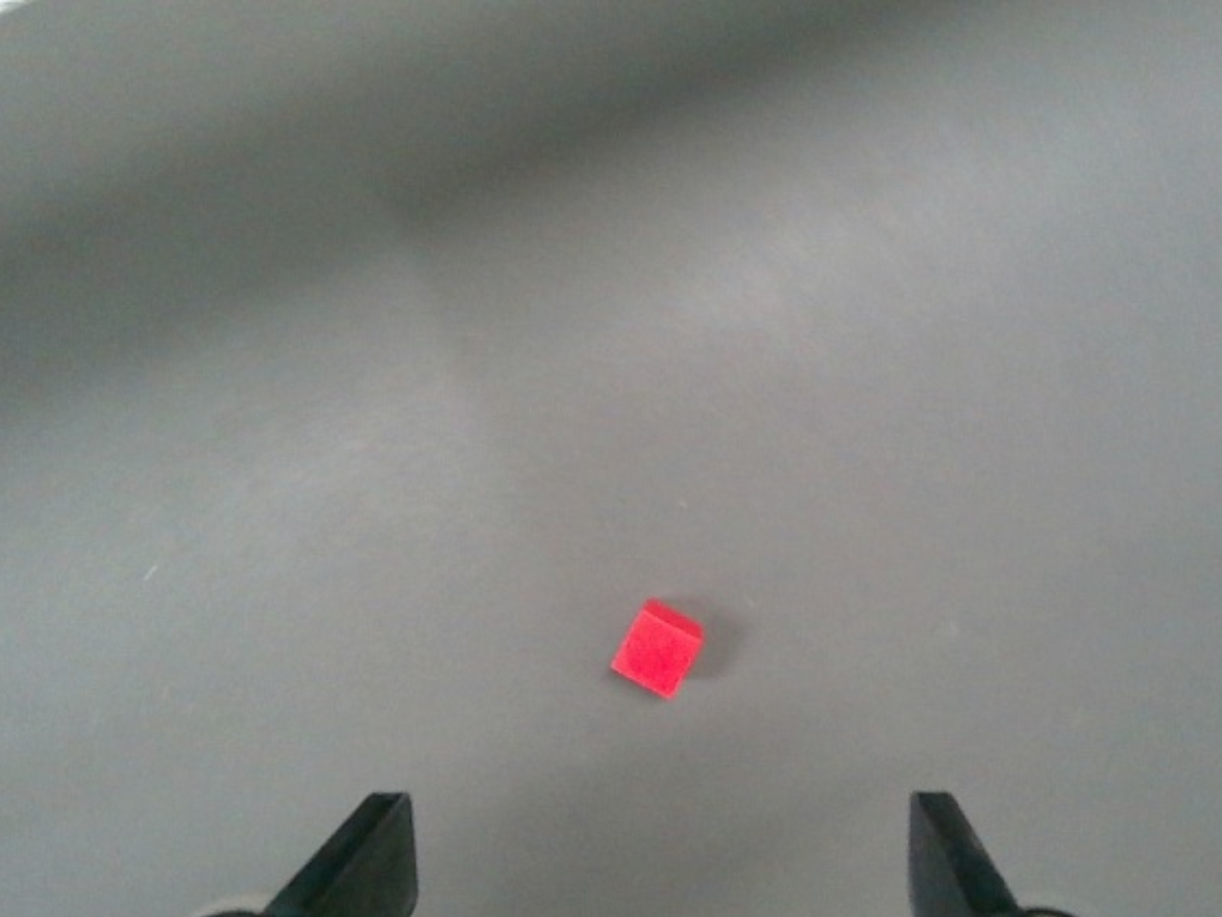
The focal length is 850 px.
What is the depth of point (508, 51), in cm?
44.8
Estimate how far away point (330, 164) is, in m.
0.46
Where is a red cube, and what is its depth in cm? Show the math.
Position in the image: (656, 645)
Endpoints: (639, 687), (681, 611)
Size in the image = sqrt((681 - 639)^2 + (687 - 611)^2) = 87 px
Actual size ≈ 4.6 cm
Distance from the camera = focal length * actual size / size in the image = 850 * 4.6 / 87 = 44.9 cm
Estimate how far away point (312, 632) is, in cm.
47.5
